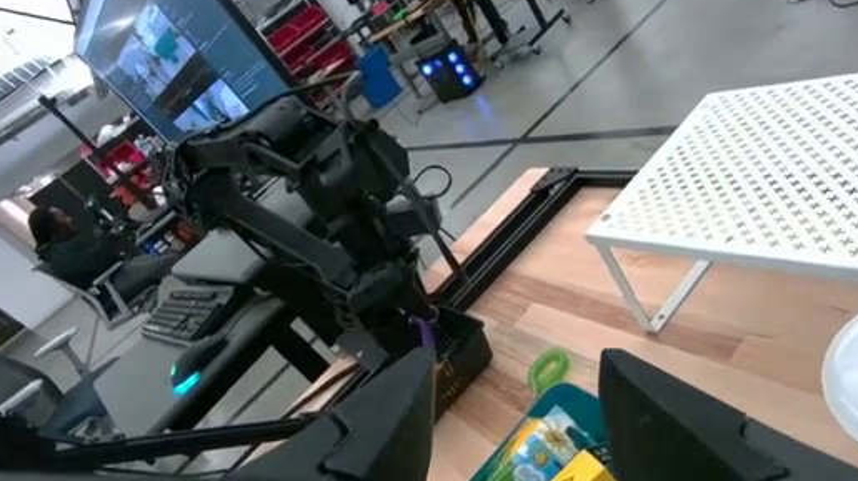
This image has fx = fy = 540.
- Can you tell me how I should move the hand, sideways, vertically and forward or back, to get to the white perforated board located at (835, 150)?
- 25.6 cm right; 0.4 cm up; 30.3 cm forward
